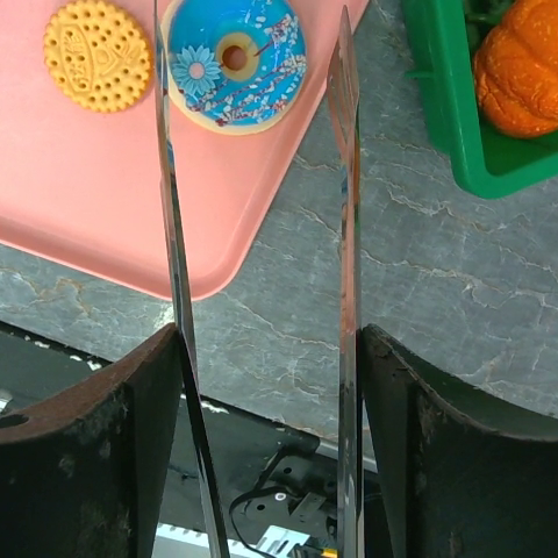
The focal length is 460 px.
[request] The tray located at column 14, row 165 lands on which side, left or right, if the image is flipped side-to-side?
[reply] Right.
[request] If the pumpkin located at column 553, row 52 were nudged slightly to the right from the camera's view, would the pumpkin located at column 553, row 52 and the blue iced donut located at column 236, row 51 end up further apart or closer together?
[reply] Further apart.
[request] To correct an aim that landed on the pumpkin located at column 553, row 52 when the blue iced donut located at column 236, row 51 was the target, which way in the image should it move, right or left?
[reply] Left.
